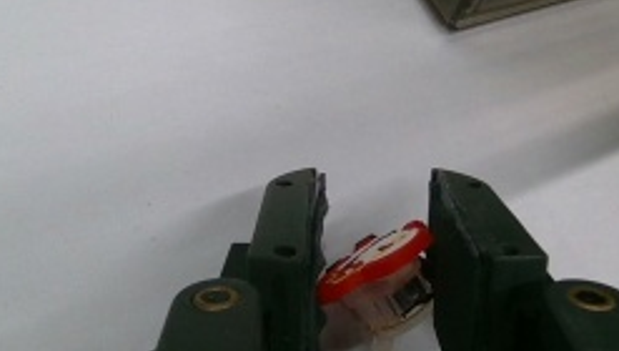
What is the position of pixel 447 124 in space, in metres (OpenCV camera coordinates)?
(0.034, -0.013, 0.134)

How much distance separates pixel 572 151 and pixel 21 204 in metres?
0.128

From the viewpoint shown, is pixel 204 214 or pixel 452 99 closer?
pixel 204 214

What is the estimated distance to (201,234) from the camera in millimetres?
109

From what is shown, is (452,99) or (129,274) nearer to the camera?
(129,274)

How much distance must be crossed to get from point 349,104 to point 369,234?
0.110 feet

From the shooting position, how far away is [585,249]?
125 mm

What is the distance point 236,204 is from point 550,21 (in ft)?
0.361

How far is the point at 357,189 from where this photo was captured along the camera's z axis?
0.396 ft

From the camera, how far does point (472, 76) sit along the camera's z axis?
0.470 feet

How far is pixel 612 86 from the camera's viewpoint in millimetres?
152

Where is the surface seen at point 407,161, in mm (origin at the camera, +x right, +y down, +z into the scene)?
(23, -3, 127)

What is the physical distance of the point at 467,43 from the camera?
0.488ft

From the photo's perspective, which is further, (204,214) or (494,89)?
(494,89)

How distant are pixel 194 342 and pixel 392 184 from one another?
72 millimetres

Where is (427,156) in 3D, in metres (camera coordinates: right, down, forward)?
(0.028, -0.004, 0.129)

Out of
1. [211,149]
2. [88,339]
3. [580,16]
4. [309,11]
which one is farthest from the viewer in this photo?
[580,16]

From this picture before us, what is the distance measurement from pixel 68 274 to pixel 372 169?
66 mm

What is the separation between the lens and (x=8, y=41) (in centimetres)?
12.2

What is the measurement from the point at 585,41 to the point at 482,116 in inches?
1.94

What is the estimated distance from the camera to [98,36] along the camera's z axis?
12.7 cm

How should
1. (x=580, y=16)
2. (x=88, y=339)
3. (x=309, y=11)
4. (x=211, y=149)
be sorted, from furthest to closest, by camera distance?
1. (x=580, y=16)
2. (x=309, y=11)
3. (x=211, y=149)
4. (x=88, y=339)

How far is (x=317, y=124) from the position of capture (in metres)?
0.127
